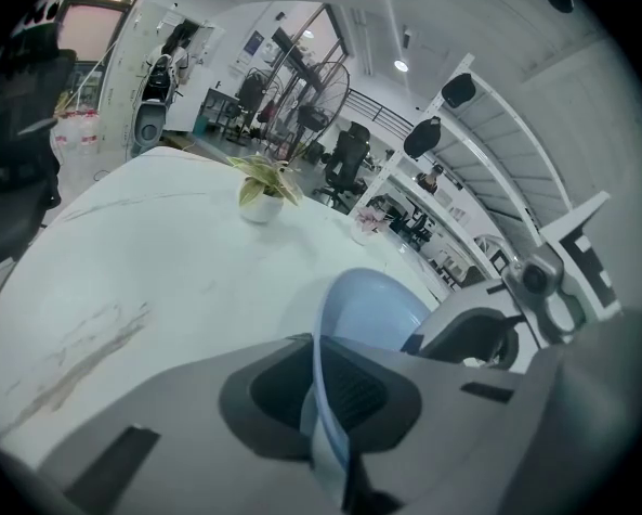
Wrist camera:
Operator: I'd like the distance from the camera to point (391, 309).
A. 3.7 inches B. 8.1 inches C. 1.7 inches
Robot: B. 8.1 inches
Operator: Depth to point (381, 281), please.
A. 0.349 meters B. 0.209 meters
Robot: B. 0.209 meters
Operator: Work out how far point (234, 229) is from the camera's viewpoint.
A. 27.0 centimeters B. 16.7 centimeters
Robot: B. 16.7 centimeters
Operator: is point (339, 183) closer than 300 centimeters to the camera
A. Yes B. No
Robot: A. Yes
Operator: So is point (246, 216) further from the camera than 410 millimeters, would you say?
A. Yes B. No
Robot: B. No
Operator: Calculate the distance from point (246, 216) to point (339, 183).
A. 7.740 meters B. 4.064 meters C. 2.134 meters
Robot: C. 2.134 meters
